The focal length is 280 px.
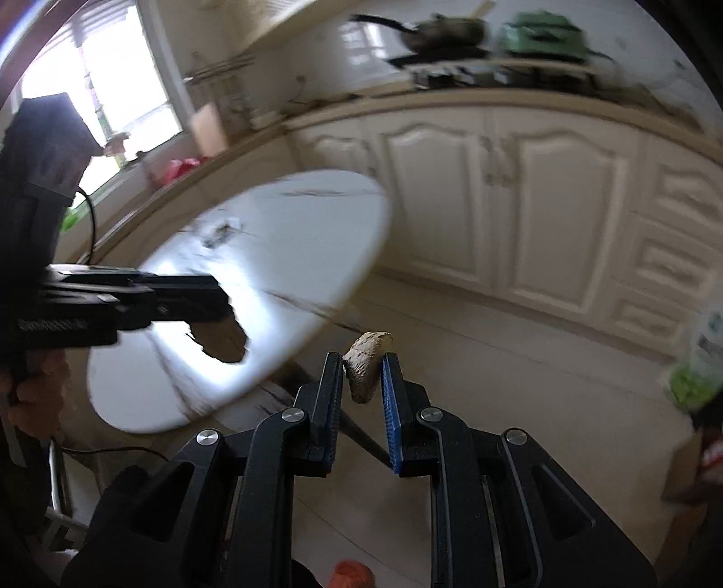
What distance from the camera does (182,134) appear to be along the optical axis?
1140 mm

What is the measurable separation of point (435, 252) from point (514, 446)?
1011 mm

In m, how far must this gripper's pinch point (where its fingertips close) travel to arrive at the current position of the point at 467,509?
0.090

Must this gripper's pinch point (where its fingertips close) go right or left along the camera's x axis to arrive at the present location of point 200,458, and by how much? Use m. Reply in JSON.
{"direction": "left", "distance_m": 0.044}

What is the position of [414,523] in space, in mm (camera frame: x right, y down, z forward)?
(153, 663, 577)

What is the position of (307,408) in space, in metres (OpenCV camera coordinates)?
(-0.018, 0.039, 0.087)

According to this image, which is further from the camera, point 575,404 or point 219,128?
point 219,128

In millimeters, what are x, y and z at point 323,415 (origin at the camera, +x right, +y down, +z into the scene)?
(-11, 38, 80)

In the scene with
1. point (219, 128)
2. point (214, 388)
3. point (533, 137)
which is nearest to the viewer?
point (214, 388)

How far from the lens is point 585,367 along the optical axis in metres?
0.722

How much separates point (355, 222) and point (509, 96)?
554 mm

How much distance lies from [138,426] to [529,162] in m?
0.888

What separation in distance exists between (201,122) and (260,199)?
0.928 metres

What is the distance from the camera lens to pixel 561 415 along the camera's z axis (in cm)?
65.8

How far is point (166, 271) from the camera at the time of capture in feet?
1.346

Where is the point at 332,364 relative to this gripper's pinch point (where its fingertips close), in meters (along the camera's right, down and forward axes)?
(-0.012, -0.007, -0.020)

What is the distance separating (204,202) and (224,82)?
3.200 ft

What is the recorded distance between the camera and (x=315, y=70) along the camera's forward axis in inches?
50.82

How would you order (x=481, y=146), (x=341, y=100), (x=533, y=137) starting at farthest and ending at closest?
(x=341, y=100)
(x=481, y=146)
(x=533, y=137)

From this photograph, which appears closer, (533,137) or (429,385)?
(533,137)

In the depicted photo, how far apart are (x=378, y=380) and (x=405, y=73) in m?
1.472

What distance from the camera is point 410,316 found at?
113.1 centimetres

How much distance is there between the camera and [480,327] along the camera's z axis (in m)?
0.998

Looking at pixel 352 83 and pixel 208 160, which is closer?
pixel 208 160

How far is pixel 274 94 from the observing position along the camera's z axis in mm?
1405

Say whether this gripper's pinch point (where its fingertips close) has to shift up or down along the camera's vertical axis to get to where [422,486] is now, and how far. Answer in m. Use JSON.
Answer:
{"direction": "down", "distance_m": 0.538}

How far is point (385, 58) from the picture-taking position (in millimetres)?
1046
